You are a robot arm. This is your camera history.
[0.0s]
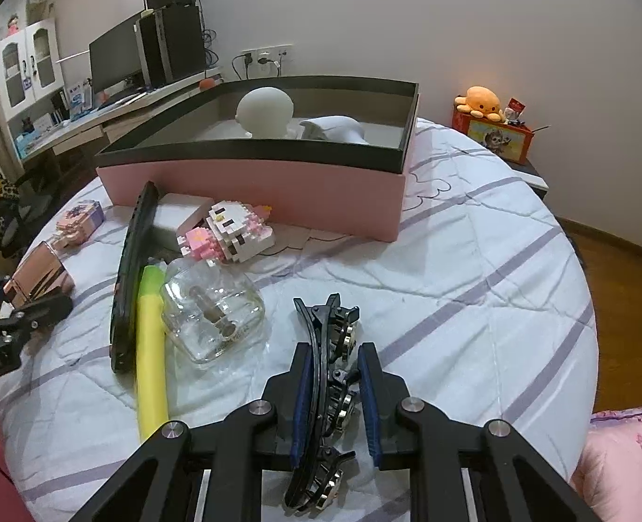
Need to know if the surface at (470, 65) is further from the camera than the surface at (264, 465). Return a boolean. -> true
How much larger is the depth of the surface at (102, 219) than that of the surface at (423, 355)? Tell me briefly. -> 3.9 inches.
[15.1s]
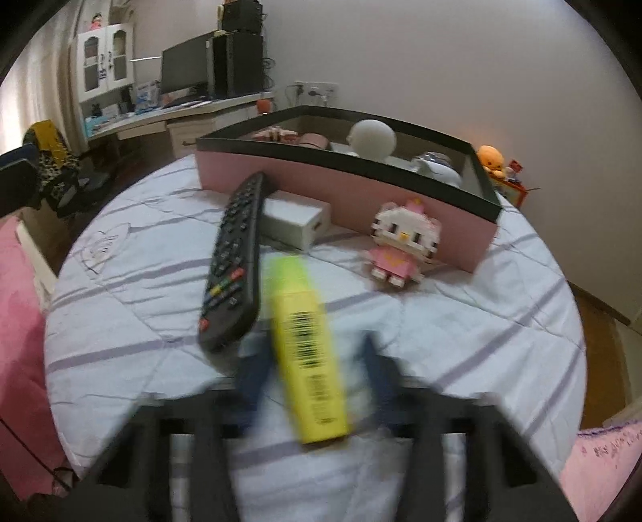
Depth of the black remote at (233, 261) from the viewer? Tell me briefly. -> Close to 4.9 inches.
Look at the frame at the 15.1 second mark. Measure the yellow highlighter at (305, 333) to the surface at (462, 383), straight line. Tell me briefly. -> approx 3.3 inches
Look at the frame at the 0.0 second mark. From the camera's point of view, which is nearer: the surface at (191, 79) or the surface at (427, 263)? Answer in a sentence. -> The surface at (427, 263) is closest.
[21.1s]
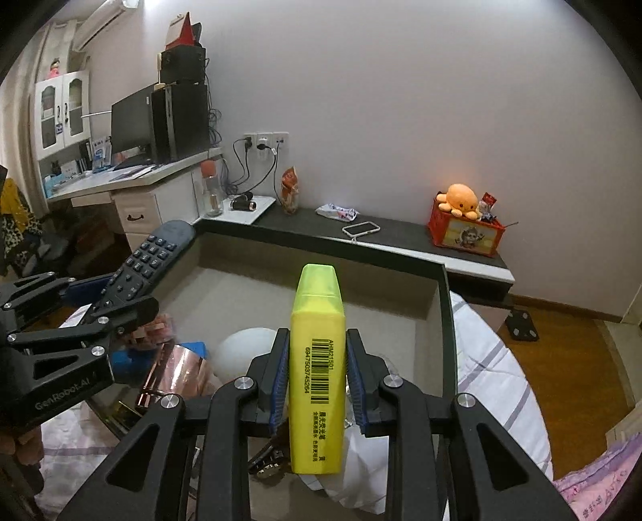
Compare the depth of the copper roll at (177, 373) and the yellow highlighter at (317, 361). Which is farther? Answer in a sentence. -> It's the copper roll.
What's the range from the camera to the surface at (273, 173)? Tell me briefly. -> Roughly 45.2 inches.
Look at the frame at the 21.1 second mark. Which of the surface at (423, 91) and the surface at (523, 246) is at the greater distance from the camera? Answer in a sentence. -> The farther one is the surface at (523, 246).
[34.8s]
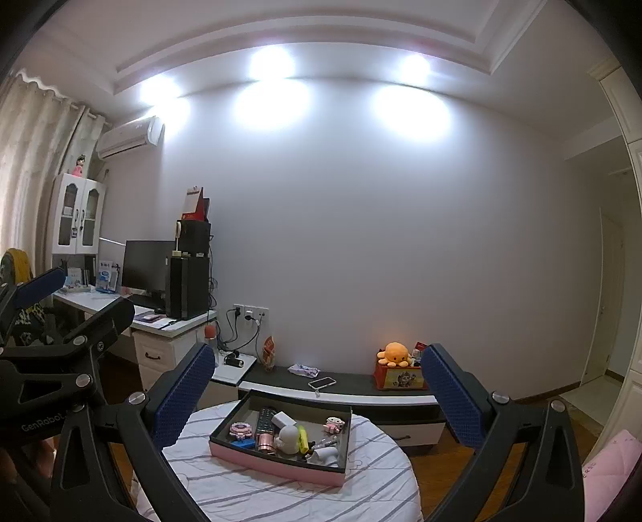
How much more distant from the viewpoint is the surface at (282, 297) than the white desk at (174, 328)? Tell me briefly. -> 17.6 inches, approximately.
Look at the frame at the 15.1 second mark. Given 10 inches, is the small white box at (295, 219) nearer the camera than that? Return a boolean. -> true
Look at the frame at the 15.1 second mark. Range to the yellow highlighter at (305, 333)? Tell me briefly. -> 4.0 inches.
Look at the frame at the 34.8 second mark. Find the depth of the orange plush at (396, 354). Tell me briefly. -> Around 51.2 inches.
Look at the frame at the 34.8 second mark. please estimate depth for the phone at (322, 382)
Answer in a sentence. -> I'd estimate 54.0 inches.
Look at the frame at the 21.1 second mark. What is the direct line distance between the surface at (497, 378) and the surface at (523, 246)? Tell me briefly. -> approx 53.1 inches
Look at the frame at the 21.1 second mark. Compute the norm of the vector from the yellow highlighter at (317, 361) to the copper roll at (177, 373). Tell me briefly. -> roughly 3.8 inches
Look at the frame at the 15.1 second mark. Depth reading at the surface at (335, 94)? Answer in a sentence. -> The camera is 40.5 inches from the surface at (335, 94).
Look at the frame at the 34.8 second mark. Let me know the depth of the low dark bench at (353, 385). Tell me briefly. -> Roughly 53.0 inches.
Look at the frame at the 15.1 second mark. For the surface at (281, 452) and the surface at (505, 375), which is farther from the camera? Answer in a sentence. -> The surface at (505, 375) is further away.
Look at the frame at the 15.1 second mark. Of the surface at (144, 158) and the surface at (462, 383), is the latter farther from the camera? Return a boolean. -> false
